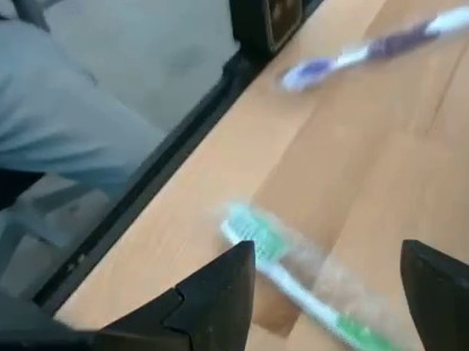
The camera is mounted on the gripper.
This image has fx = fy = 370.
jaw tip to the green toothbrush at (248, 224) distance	6.6 cm
